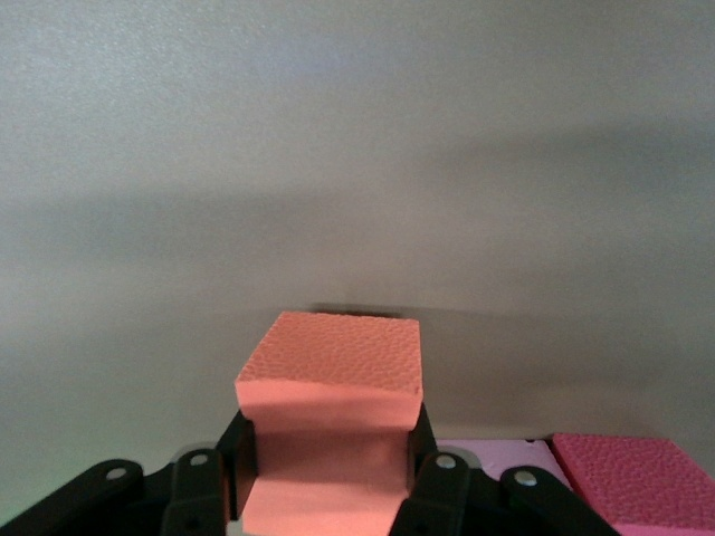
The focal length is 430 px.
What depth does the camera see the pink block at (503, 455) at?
Estimated at 21.1 centimeters.
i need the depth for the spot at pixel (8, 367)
Depth: 22.4 centimeters.
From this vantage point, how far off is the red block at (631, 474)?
Maybe 19.1 centimeters.
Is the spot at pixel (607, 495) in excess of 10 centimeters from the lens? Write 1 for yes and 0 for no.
1
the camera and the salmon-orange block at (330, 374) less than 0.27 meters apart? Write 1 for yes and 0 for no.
1
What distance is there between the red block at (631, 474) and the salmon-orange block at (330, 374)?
About 15.4 centimeters.
